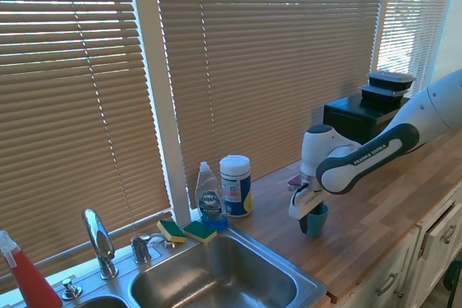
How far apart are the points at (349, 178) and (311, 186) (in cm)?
17.4
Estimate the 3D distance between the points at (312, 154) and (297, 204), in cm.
14.8
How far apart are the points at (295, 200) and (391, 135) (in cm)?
32.3
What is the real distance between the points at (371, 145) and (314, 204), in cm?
31.3
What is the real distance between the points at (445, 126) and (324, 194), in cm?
41.4
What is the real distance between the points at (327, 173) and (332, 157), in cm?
5.0
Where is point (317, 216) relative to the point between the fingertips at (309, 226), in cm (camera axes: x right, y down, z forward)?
2.6, -3.2, 1.0
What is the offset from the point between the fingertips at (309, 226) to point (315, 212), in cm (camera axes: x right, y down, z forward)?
2.0, -4.5, 0.6
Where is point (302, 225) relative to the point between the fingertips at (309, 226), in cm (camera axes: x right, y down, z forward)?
-3.1, -0.7, -5.2
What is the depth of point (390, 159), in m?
0.74
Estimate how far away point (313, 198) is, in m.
0.98
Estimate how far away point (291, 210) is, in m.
0.96
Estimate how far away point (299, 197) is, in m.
0.93
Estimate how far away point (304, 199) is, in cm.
94.3
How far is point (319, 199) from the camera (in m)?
1.02
